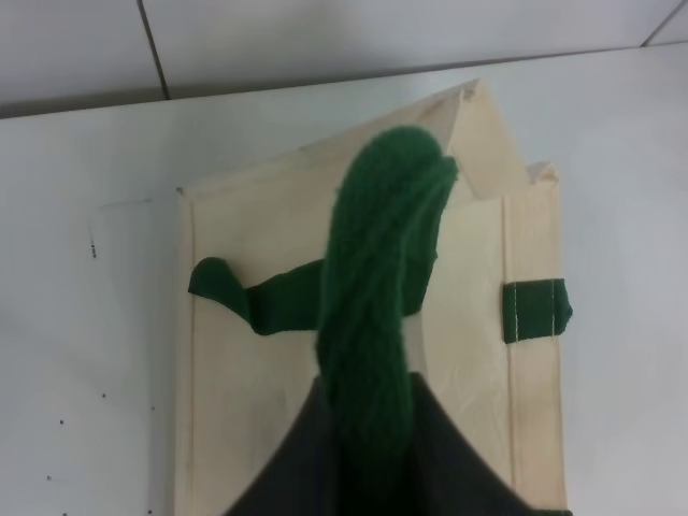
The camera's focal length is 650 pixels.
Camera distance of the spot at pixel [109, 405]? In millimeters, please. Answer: 448 mm
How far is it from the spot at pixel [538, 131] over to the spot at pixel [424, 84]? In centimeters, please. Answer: 9.9 cm
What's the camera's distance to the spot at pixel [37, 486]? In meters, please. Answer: 0.432 m
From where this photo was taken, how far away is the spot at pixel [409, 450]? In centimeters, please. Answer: 9.4 cm
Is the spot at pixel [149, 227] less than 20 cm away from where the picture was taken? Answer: no
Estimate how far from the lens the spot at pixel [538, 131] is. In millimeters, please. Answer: 528 mm
